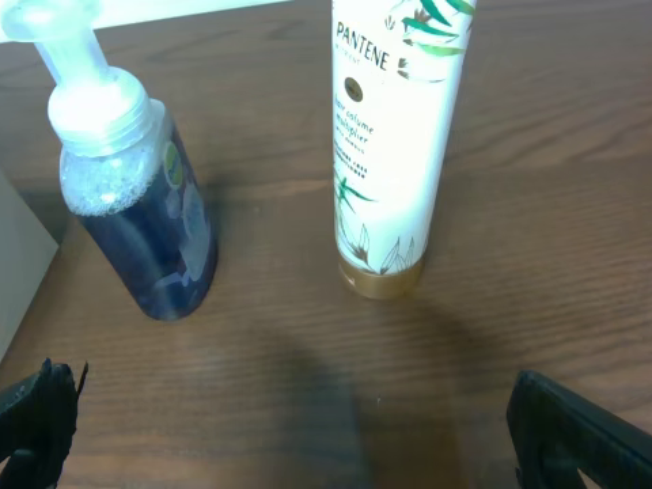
I need the foam pump bottle at (127, 178) at the white Pantene tube at (401, 38). Do I move it left or right in the picture? right
To get the white Pantene tube at (401, 38) to the foam pump bottle at (127, 178), which way does it have to go in the frame: down or up? down
Will moving the gripper forward by 20 cm undershoot the white Pantene tube at (401, 38) at the fingertips? no
